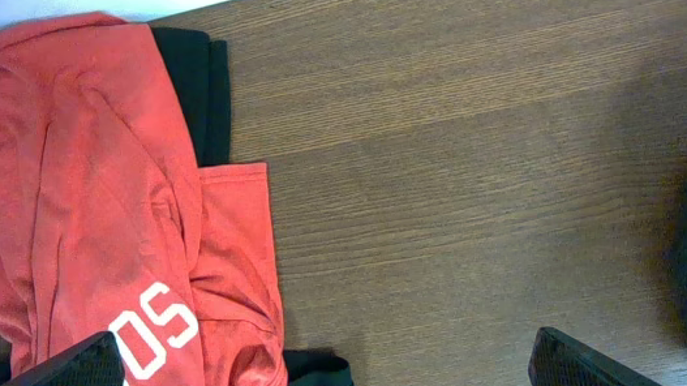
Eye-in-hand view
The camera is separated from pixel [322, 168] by 35.5 cm.
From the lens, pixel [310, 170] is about 35.5 cm away.
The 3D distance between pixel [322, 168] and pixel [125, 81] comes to 18.3 cm.
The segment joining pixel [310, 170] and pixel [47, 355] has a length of 25.1 cm.
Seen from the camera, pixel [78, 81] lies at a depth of 35.9 cm.
